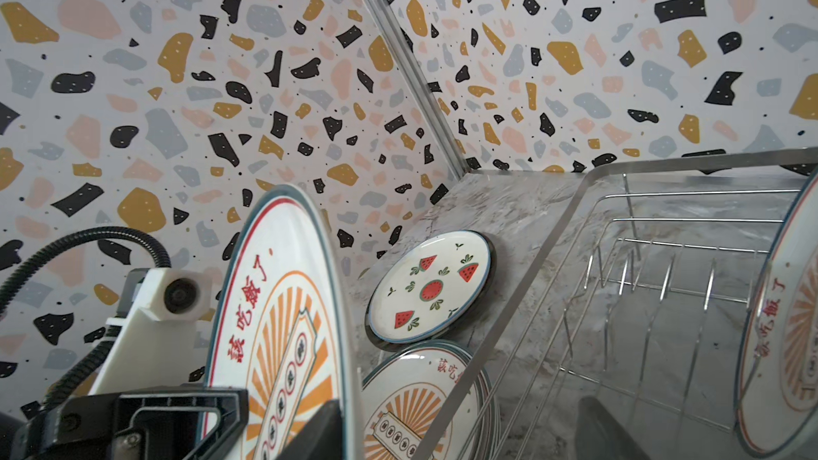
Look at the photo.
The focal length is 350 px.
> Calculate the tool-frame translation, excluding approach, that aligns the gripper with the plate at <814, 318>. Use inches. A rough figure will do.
It's 8in to the right and 2in down.
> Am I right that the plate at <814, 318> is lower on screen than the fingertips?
No.
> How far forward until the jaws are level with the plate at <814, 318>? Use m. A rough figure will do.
0.09m in the pointing direction.
